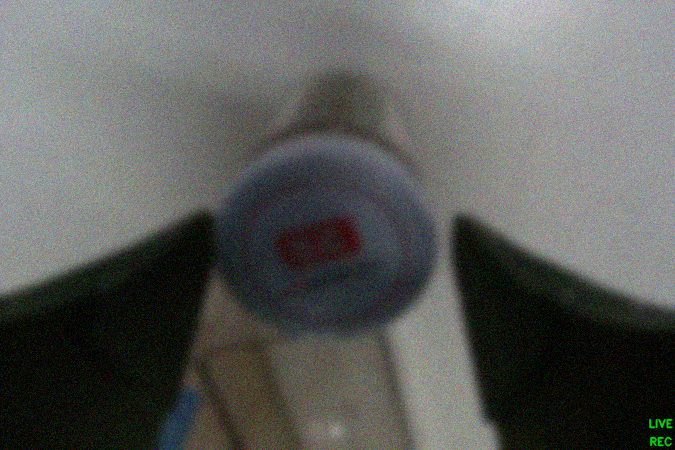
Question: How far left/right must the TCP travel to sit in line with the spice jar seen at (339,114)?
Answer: 0.3 cm right

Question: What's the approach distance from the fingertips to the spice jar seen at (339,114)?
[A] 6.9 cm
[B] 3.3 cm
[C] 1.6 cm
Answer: [C]

